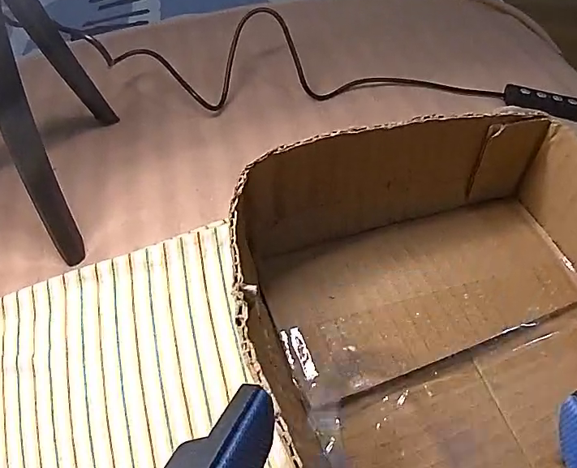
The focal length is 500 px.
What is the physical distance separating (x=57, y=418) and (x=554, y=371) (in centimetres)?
22.8

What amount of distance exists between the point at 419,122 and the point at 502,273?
8.7cm

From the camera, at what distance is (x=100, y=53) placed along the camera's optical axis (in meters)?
0.393

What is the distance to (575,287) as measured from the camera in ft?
0.734

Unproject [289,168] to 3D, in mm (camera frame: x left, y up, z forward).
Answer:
(0, 27, 208)

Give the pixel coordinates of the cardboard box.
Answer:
[249,208]

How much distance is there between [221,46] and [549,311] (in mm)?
316

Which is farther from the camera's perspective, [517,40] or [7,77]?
[517,40]

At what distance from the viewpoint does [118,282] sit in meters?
0.242

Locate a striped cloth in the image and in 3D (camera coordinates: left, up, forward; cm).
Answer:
[45, 401], at (11.6, -7.2, 20.2)

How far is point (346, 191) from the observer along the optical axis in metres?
0.228

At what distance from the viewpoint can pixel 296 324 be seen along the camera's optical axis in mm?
218

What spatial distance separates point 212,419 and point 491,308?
0.137 meters

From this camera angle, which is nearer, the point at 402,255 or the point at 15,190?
the point at 402,255

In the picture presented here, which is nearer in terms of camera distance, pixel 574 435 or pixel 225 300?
pixel 574 435

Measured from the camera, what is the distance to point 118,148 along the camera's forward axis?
31.5cm

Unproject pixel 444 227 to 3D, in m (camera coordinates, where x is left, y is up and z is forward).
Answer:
(-0.081, 0.004, 0.251)

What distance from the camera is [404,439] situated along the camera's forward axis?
18.5cm

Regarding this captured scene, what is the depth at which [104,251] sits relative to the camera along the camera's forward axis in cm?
26.3
